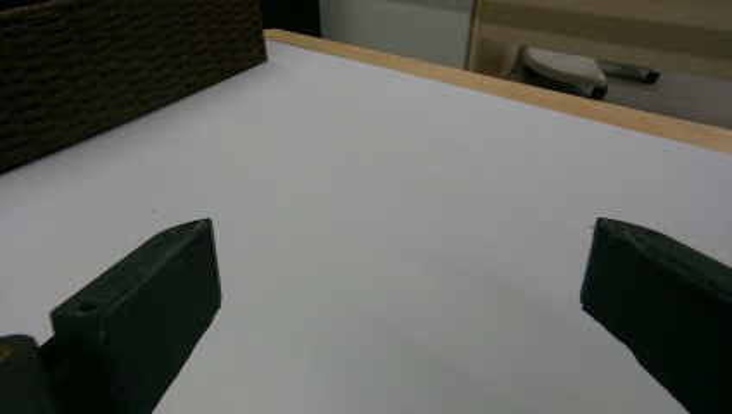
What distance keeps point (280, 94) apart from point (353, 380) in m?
0.361

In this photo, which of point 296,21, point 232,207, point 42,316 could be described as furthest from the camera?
point 296,21

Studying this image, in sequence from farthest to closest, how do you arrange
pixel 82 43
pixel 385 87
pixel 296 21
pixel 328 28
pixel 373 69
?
pixel 328 28
pixel 296 21
pixel 373 69
pixel 385 87
pixel 82 43

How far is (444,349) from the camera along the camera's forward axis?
0.205 meters

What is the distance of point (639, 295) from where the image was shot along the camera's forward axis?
0.079m

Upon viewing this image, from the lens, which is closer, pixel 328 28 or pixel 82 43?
pixel 82 43

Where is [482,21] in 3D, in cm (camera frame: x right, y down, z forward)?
(42.6, -67.3, 135.6)

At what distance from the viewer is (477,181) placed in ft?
1.028

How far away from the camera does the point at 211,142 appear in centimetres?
38.1

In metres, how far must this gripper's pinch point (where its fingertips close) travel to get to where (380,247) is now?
0.153

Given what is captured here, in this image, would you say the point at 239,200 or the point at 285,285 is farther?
the point at 239,200

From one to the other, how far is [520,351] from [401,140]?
224 mm

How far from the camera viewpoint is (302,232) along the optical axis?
278mm

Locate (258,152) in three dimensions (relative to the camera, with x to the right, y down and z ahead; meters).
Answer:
(-0.104, -0.052, 0.363)

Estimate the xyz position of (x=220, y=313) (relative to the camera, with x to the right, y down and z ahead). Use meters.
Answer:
(-0.089, 0.065, 0.229)

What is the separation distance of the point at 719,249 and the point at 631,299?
0.244 m

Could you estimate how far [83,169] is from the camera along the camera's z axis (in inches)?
13.90

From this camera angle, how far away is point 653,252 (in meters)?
0.076

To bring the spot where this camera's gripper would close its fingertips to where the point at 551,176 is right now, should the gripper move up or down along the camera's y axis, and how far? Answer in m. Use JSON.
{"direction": "up", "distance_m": 0.032}

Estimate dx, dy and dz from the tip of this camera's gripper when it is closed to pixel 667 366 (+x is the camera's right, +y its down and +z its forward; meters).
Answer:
(0.052, 0.026, -0.037)

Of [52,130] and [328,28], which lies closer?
[52,130]

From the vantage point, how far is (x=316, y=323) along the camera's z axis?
22.0 cm

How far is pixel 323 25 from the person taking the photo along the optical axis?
1.770 meters

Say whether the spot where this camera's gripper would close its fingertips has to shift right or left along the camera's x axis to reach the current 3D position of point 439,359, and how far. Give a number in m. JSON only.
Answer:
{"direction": "right", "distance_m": 0.031}

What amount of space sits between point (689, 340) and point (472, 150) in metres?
0.291

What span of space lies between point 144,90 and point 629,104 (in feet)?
5.885

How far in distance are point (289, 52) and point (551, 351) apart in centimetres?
52.5
